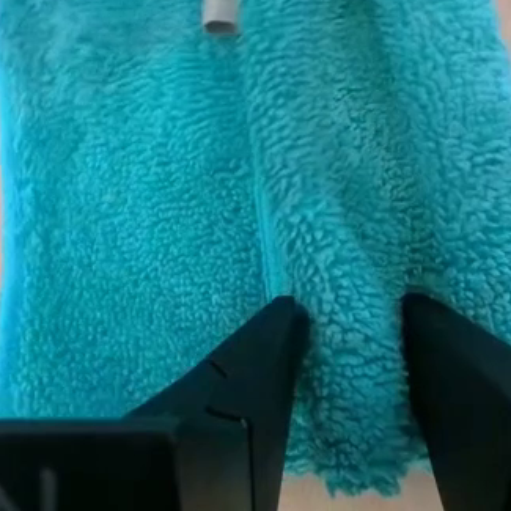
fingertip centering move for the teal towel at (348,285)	left 0.1 cm, then up 1.4 cm
